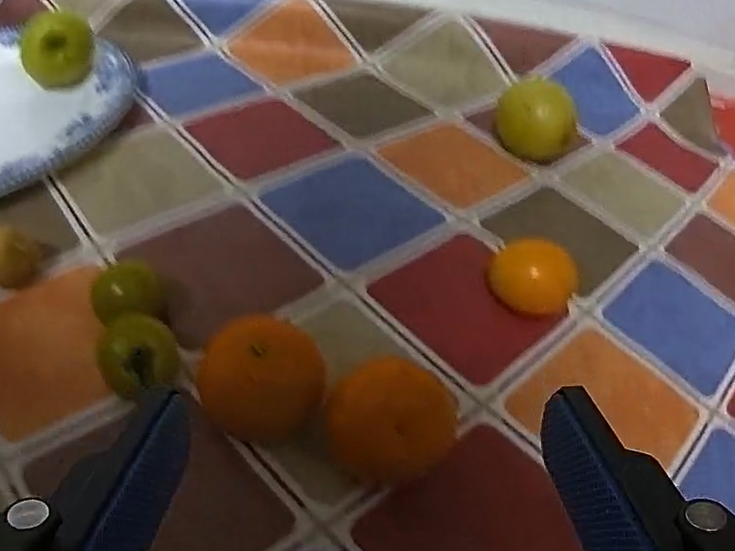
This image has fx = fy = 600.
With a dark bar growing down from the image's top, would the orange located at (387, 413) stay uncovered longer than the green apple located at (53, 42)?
yes
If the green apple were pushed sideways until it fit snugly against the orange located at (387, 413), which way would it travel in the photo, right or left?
right
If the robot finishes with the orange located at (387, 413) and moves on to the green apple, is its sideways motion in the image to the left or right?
left
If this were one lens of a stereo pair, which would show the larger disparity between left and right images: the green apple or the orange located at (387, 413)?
the orange
